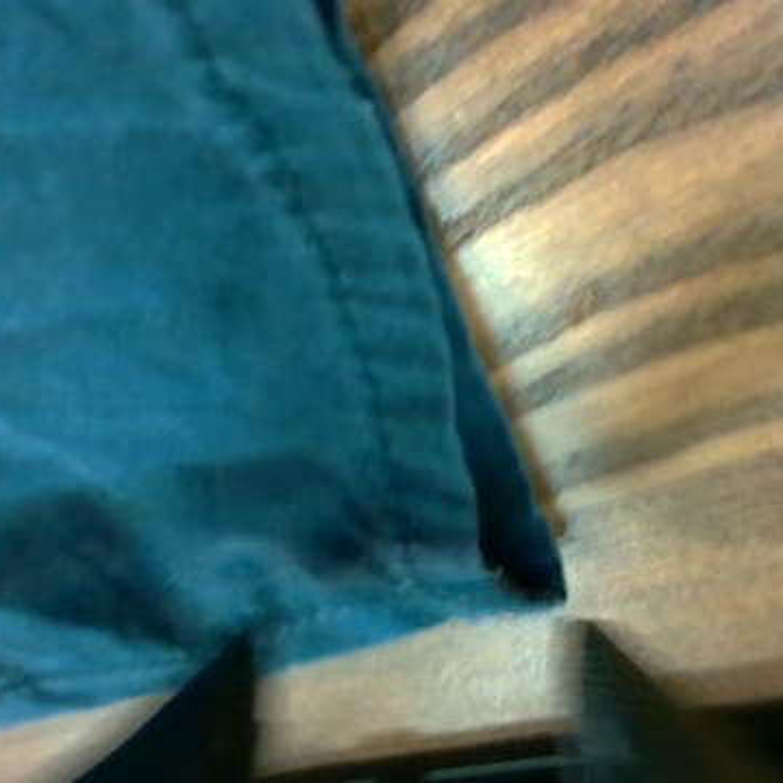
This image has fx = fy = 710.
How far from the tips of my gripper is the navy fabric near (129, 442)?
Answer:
The navy fabric is located 51 millimeters from the end effector's fingertips.
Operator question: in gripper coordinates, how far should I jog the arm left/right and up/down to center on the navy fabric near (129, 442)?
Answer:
The in-plane displacement from the gripper axis to the navy fabric near (129, 442) amounts to 42 millimeters left and 24 millimeters up.
